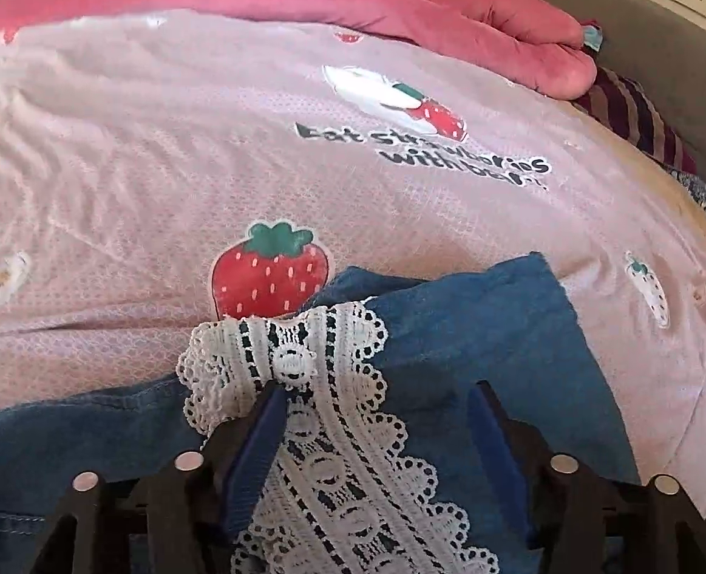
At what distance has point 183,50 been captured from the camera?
1.097 feet

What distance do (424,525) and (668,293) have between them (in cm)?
31.6

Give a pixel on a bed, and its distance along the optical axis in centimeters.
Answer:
[144, 167], 20.2 centimeters

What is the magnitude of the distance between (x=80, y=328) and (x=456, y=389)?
0.156 meters

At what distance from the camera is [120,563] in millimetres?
50

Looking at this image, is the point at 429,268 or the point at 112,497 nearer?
the point at 112,497

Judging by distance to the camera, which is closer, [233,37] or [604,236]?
[604,236]

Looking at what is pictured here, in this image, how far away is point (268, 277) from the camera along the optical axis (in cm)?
17.4

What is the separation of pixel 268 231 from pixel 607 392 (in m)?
0.185

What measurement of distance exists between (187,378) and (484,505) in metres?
0.109

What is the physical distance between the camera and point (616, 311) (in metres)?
0.213

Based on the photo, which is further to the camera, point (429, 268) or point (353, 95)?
point (353, 95)

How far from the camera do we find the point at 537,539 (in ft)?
0.187

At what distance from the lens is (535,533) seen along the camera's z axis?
57mm

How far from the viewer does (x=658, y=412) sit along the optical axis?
0.163 meters

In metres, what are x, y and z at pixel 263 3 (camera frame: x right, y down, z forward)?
(-0.149, -0.451, 0.458)

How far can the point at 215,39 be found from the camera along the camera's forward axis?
0.371 m

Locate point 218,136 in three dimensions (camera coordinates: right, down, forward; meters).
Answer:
(-0.097, -0.107, 0.240)
